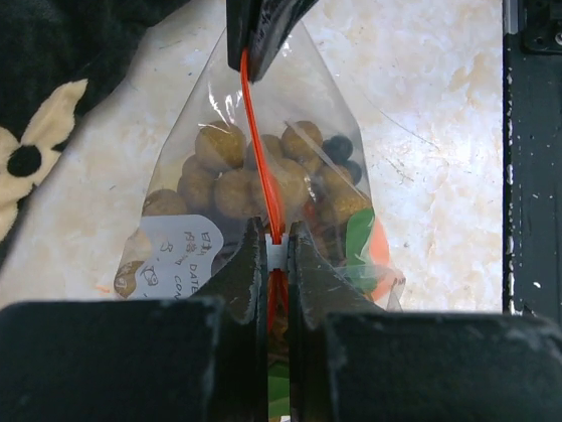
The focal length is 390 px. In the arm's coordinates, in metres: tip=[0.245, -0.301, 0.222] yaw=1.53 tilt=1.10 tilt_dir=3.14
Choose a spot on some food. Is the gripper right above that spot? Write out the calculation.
Food: at (219, 159)
Where the gripper would land: (302, 254)
Offset right in the picture ≈ -0.031 m
Offset up in the picture ≈ 0.036 m
Picture right, in the arm's axes = (cos(yaw), sin(yaw)) = (cos(1.53), sin(1.53)) = (0.041, 0.999)
Picture up, in the arm's axes = (-sin(yaw), cos(yaw)) = (-0.999, 0.041)
Move = offset right * picture right + offset up * picture up = -0.031 * (0.041, 0.999) + 0.036 * (-0.999, 0.041) = (-0.037, -0.029) m
Target = tip + move = (0.245, -0.301) + (-0.037, -0.029) = (0.208, -0.330) m
Distance to move = sqrt((-0.037)^2 + (-0.029)^2) = 0.047 m
Lined up (within 0.02 m)? 0.047 >= 0.02, so no
